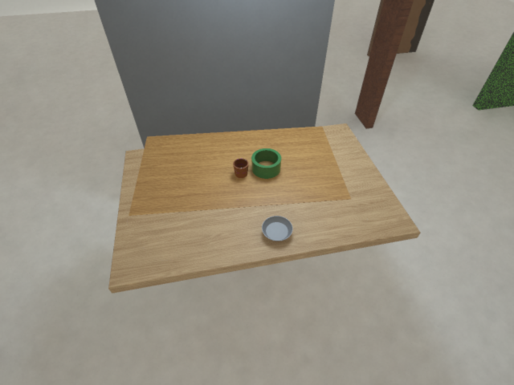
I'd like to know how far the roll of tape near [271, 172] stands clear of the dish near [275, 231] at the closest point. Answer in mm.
169
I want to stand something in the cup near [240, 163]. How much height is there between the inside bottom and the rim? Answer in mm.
43
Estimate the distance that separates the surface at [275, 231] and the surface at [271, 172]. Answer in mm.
215
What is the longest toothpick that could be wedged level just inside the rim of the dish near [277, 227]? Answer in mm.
82
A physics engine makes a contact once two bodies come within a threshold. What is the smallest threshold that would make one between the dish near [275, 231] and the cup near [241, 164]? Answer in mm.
191
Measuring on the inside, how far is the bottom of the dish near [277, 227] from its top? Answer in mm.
15
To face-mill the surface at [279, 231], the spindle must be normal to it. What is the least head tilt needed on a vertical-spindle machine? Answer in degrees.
0
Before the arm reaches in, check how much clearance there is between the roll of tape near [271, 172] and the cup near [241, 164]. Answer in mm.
13
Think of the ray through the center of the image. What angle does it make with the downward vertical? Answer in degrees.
43
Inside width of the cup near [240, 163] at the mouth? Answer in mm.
44
